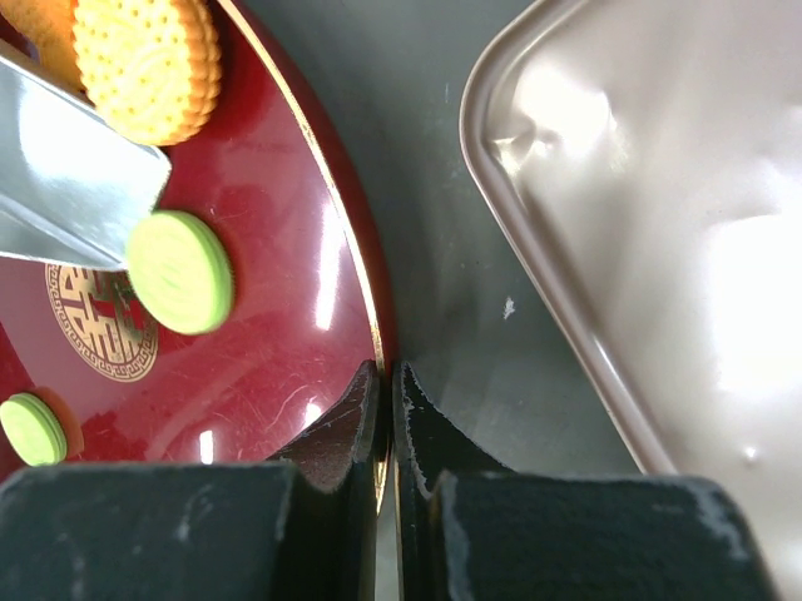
**Question:** If the gripper swept sideways toward the orange cookie at (148, 53), which of its sides, left or right, would the gripper reach first, as seen from the camera?
**Answer:** Right

**Question:** Would the orange cookie at (148, 53) have to move rightward in the picture to reach its centre?
**Answer:** Yes

